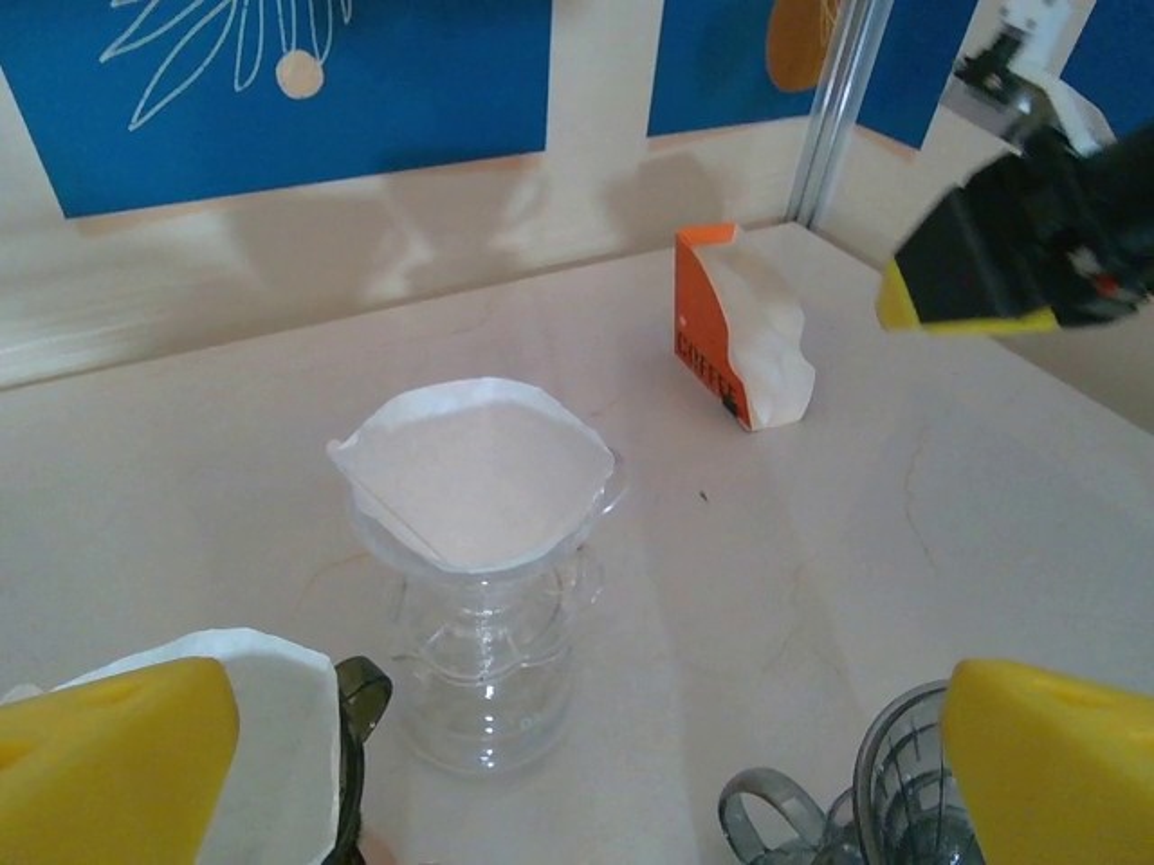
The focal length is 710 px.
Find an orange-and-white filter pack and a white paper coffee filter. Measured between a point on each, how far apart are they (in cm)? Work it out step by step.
Orange-and-white filter pack: at (740, 352), depth ~ 56.9 cm
White paper coffee filter: at (478, 487), depth ~ 28.7 cm
Offset in the image plane ~ 19.1 cm
Depth offset = 56.9 - 28.7 = 28.2 cm
Total distance = sqrt(offset in the image plane**2 + depth offset**2) = sqrt(19.1**2 + 28.2**2) = 34.1 cm
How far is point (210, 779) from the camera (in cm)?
8.9
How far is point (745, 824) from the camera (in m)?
0.330
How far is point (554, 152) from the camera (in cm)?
71.6
